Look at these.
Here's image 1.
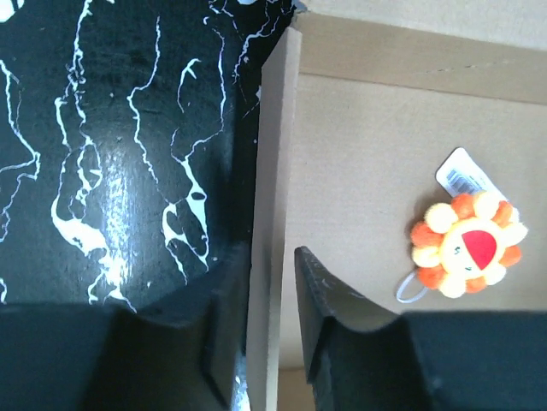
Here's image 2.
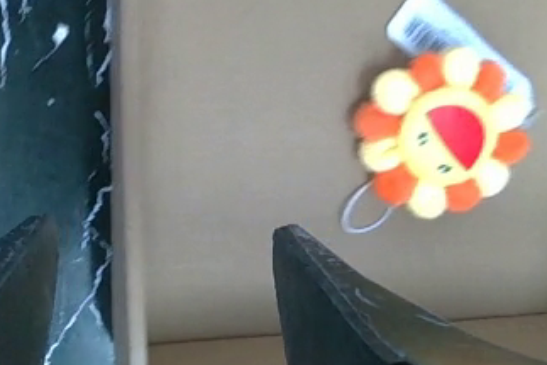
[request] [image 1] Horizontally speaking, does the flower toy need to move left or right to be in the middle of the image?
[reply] left
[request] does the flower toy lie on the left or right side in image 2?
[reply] right
